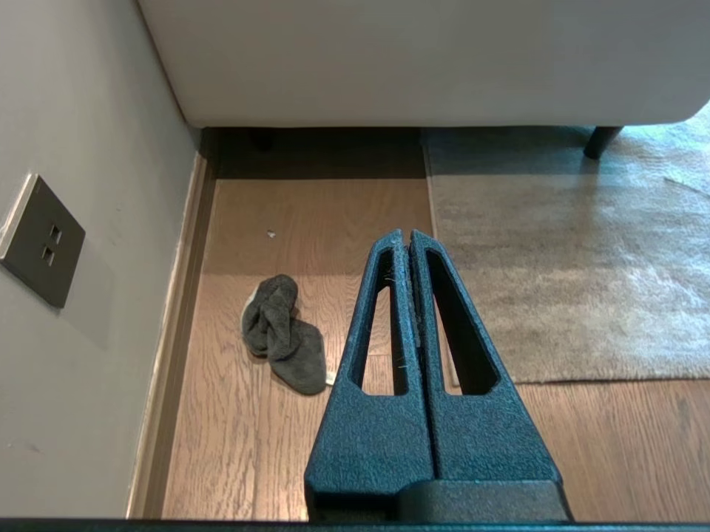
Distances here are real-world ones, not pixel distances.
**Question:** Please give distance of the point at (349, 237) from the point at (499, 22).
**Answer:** Approx. 0.404 m

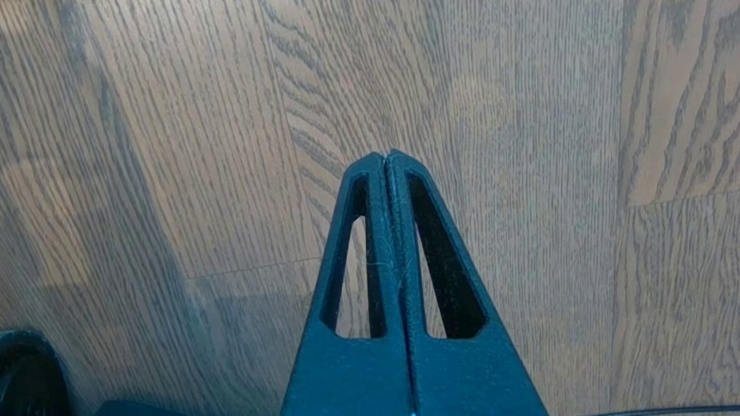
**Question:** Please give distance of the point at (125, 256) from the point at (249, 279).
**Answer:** Approx. 0.108 m

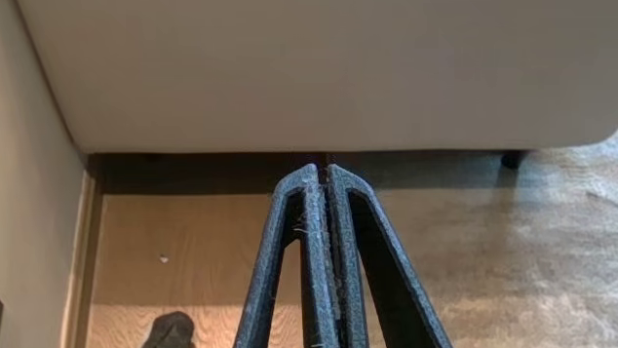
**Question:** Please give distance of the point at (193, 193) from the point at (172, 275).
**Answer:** Approx. 0.162 m

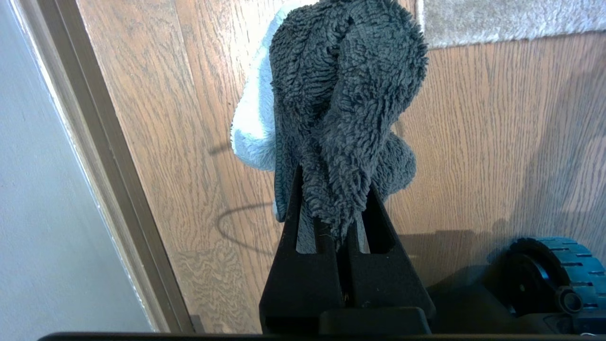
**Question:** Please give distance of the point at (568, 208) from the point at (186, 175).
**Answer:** Approx. 0.582 m

